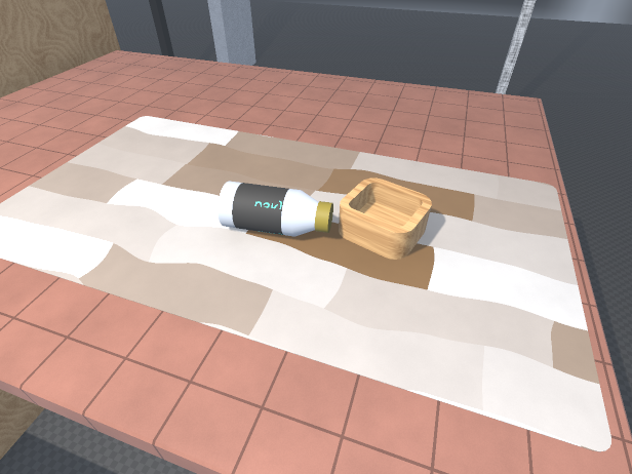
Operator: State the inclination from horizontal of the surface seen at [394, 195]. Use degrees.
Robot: 89°
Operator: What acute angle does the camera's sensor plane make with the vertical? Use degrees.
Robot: 42°
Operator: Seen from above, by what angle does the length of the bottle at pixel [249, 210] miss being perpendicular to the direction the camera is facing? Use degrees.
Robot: 12°
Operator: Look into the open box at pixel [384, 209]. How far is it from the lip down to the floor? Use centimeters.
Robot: 2.5 centimeters
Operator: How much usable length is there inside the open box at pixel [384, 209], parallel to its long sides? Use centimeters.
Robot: 6.0 centimeters
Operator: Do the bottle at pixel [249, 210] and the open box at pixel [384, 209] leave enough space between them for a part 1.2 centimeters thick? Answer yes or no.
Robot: no
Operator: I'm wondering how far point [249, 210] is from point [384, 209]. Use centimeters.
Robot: 14.4 centimeters
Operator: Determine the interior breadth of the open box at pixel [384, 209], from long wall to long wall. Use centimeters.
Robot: 5.4 centimeters
